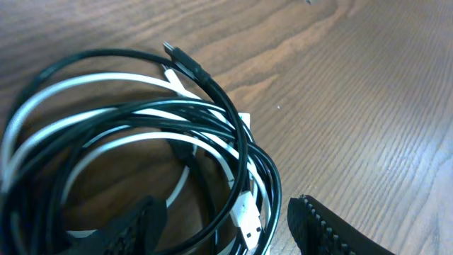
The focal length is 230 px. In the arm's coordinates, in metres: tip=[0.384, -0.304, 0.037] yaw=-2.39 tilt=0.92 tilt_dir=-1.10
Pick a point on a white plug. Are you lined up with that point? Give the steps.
White plug: pixel (247, 219)
Going straight down, the gripper lands at: (201, 214)
Error right in the picture ≈ 0.016 m
Error up in the picture ≈ -0.004 m
Picture right, in the arm's axes = (cos(yaw), sin(yaw)) = (cos(-2.39), sin(-2.39)) = (-0.731, -0.683)
Picture up, in the arm's axes = (-sin(yaw), cos(yaw)) = (0.683, -0.731)
Move = error right × picture right + error up × picture up = 0.016 × (-0.731, -0.683) + (-0.004) × (0.683, -0.731) = (-0.014, -0.008) m
Goal = tip + move = (0.384, -0.304) + (-0.014, -0.008) = (0.370, -0.312) m
Distance to move = √((-0.014)² + (-0.008)²) = 0.016 m
Lined up (within 0.02 m)? 0.016 < 0.02, so yes
